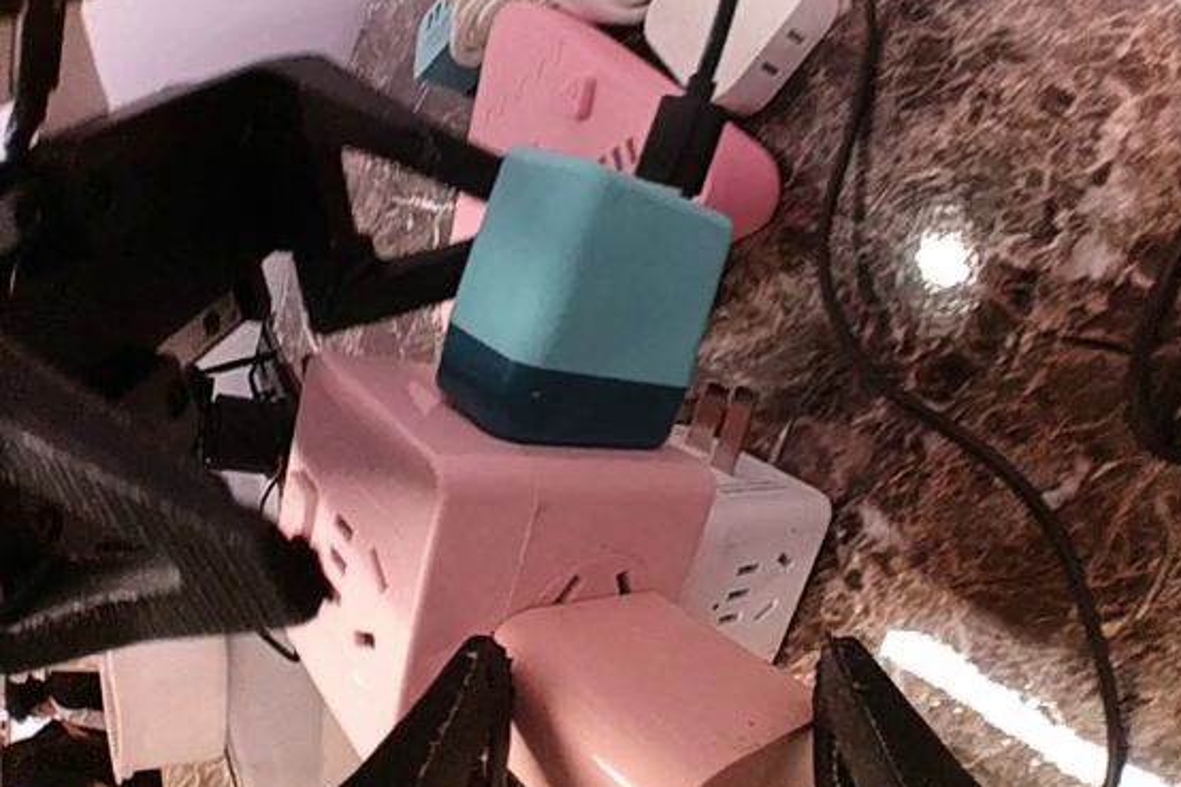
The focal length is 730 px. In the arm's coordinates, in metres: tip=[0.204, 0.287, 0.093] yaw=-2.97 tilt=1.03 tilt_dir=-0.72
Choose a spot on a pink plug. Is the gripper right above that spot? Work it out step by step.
Pink plug: at (683, 717)
Where the gripper would land: (665, 673)
Gap right in the image ≈ 0.006 m
Gap up in the image ≈ -0.004 m
Image right, in the arm's axes = (cos(yaw), sin(yaw)) = (cos(-2.97), sin(-2.97)) = (-0.985, -0.171)
Image up, in the arm's axes = (-sin(yaw), cos(yaw)) = (0.171, -0.985)
Move = gap right · image right + gap up · image up = 0.006 · (-0.985, -0.171) + (-0.004) · (0.171, -0.985) = (-0.007, 0.003) m
Goal = tip + move = (0.204, 0.287) + (-0.007, 0.003) = (0.197, 0.290) m
Distance to move = √((-0.007)² + 0.003²) = 0.008 m
Lined up (within 0.02 m)? 0.008 < 0.02, so yes
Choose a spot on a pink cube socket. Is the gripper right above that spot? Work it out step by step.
Pink cube socket: at (480, 504)
Where the gripper would land: (665, 673)
Gap right in the image ≈ -0.014 m
Gap up in the image ≈ 0.024 m
Image right, in the arm's axes = (cos(yaw), sin(yaw)) = (cos(-2.97), sin(-2.97)) = (-0.985, -0.171)
Image up, in the arm's axes = (-sin(yaw), cos(yaw)) = (0.171, -0.985)
Move = gap right · image right + gap up · image up = -0.014 · (-0.985, -0.171) + 0.024 · (0.171, -0.985) = (0.018, -0.021) m
Goal = tip + move = (0.204, 0.287) + (0.018, -0.021) = (0.222, 0.266) m
Distance to move = √(0.018² + (-0.021)²) = 0.028 m
Lined up (within 0.02 m)? 0.028 ≥ 0.02, so no
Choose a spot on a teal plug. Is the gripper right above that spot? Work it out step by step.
Teal plug: at (587, 297)
Where the gripper would land: (665, 673)
Gap right in the image ≈ -0.009 m
Gap up in the image ≈ 0.055 m
Image right, in the arm's axes = (cos(yaw), sin(yaw)) = (cos(-2.97), sin(-2.97)) = (-0.985, -0.171)
Image up, in the arm's axes = (-sin(yaw), cos(yaw)) = (0.171, -0.985)
Move = gap right · image right + gap up · image up = -0.009 · (-0.985, -0.171) + 0.055 · (0.171, -0.985) = (0.018, -0.053) m
Goal = tip + move = (0.204, 0.287) + (0.018, -0.053) = (0.222, 0.234) m
Distance to move = √(0.018² + (-0.053)²) = 0.056 m
Lined up (within 0.02 m)? 0.056 ≥ 0.02, so no
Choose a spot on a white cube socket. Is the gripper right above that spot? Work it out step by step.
White cube socket: at (751, 568)
Where the gripper would land: (665, 673)
Gap right in the image ≈ -0.029 m (as if seen from straight overhead; perspective puts the point's pixel right of the landing spot)
Gap up in the image ≈ 0.011 m
Image right, in the arm's axes = (cos(yaw), sin(yaw)) = (cos(-2.97), sin(-2.97)) = (-0.985, -0.171)
Image up, in the arm's axes = (-sin(yaw), cos(yaw)) = (0.171, -0.985)
Move = gap right · image right + gap up · image up = -0.029 · (-0.985, -0.171) + 0.011 · (0.171, -0.985) = (0.030, -0.006) m
Goal = tip + move = (0.204, 0.287) + (0.030, -0.006) = (0.234, 0.281) m
Distance to move = √(0.030² + (-0.006)²) = 0.031 m
Lined up (within 0.02 m)? 0.031 ≥ 0.02, so no
